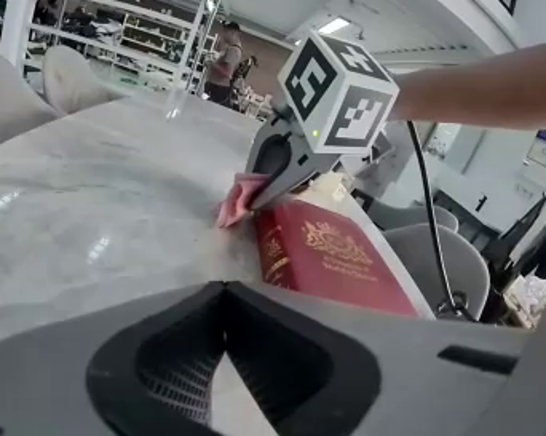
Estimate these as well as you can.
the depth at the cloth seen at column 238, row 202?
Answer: 0.274 m
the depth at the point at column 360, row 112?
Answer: 0.171 m
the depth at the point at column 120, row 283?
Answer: 0.169 m
